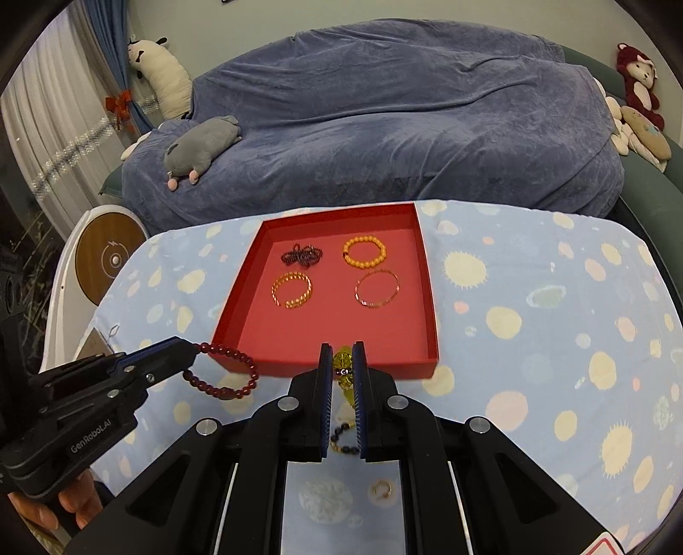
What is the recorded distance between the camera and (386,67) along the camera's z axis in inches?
33.20

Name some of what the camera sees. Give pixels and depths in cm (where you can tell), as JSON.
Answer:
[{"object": "dark red bead bracelet", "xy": [226, 371]}, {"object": "small gold earring", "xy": [380, 489], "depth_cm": 18.8}]

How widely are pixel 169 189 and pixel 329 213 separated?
99.3 centimetres

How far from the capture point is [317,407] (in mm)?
77

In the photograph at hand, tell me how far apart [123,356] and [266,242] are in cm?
31.8

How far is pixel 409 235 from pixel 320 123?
912 mm

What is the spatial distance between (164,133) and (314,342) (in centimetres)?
149.9

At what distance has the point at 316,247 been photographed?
40.8cm

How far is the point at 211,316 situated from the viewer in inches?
14.29

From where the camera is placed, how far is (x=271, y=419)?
6.8 cm

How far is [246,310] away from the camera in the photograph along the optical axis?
1.142 feet

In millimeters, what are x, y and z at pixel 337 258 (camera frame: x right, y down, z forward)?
(-8, -41, 385)

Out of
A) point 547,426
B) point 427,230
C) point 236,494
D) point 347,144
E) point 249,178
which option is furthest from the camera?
point 249,178

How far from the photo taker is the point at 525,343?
0.244m

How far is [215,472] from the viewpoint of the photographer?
0.050 meters

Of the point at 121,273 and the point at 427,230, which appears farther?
the point at 121,273

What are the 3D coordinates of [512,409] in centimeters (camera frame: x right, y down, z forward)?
(17.0, 12.2, 20.5)

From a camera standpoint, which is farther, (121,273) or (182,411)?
(121,273)
